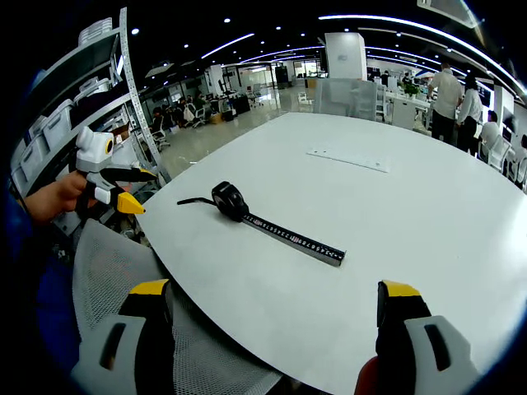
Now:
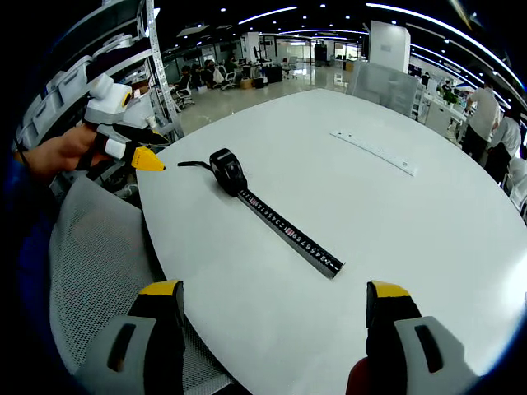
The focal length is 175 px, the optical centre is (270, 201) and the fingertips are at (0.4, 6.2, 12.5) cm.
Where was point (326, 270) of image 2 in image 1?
[332, 260]
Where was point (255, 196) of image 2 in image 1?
[258, 217]
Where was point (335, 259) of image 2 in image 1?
[337, 250]
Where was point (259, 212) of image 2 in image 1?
[265, 230]
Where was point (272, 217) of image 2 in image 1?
[278, 231]
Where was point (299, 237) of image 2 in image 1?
[304, 241]
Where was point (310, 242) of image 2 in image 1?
[313, 243]
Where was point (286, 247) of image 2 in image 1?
[293, 251]
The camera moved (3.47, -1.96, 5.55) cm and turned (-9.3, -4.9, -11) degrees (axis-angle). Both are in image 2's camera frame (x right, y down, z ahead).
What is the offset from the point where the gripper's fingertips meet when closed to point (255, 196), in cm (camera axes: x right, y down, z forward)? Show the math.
Same point in image 1: (258, 217)
Lens distortion: small
Without the rotation = (258, 217) rotated by (9.3, 4.9, 11) degrees = (273, 188)
Disparity in x = 273 − 255 = 18 px
Pixels from centre = 273 − 270 = 3 px
Depth = (focal length × move right − pixels from centre × move ahead) ÷ disparity = (175 × 3.47 − 3 × 5.55) ÷ 18 = (607.25 − 16.65) ÷ 18 = 590.6 ÷ 18 = 32.8 cm
Right of the camera = (x − centre x) × depth ÷ focal length = (255 − 270) × 32.8 ÷ 175 = -2.8 cm
Down from the camera = (y − centre y) × depth ÷ focal length = (196 − 201) × 32.8 ÷ 175 = -0.9 cm
From the fingertips = (right, down, depth) − fingertips = (-2.8, -0.9, 32.8) − (0.4, 6.2, 12.5) = (-3.2, -7.1, 20.3) cm
Between the fingers? no
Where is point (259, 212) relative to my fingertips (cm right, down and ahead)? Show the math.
Same point in image 1: (265, 230)
Lens distortion: small
Without the rotation = (265, 230) rotated by (9.3, 4.9, 11) degrees = (277, 201)
Disparity in x = 277 − 259 = 18 px
Pixels from centre = 277 − 270 = 7 px
Depth = (focal length × move right − pixels from centre × move ahead) ÷ disparity = (175 × 3.47 − 7 × 5.55) ÷ 18 = (607.25 − 38.85) ÷ 18 = 568.4 ÷ 18 = 31.6 cm
Right of the camera = (x − centre x) × depth ÷ focal length = (259 − 270) × 31.6 ÷ 175 = -2.0 cm
Down from the camera = (y − centre y) × depth ÷ focal length = (212 − 201) × 31.6 ÷ 175 = 2.0 cm
From the fingertips = (right, down, depth) − fingertips = (-2.0, 2.0, 31.6) − (0.4, 6.2, 12.5) = (-2.4, -4.2, 19.1) cm
Between the fingers? no
